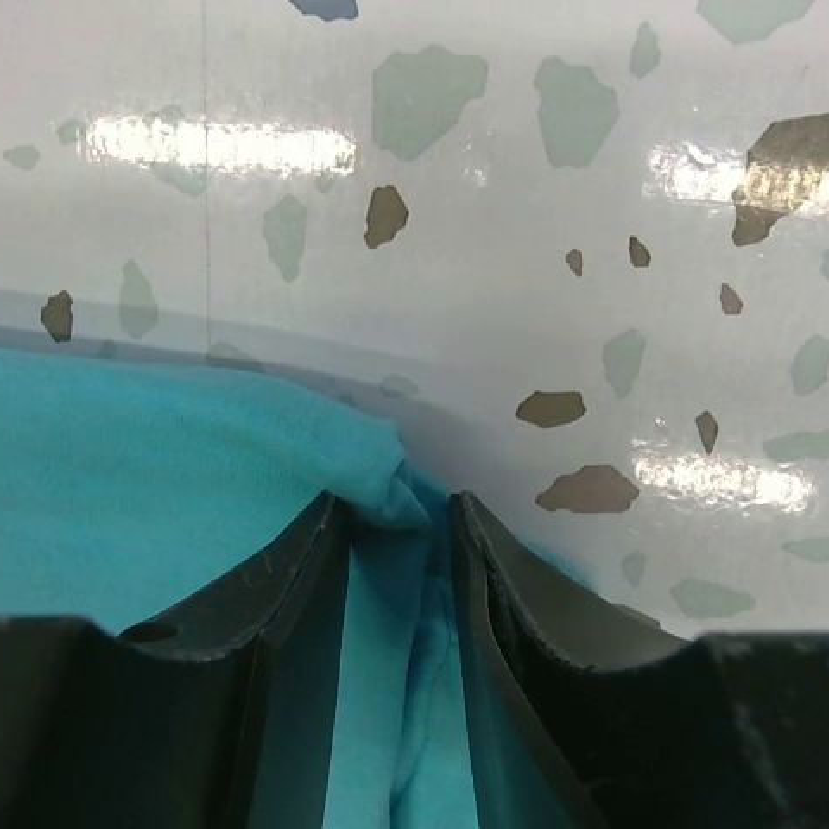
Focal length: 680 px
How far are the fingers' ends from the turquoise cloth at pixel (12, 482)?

0.093m

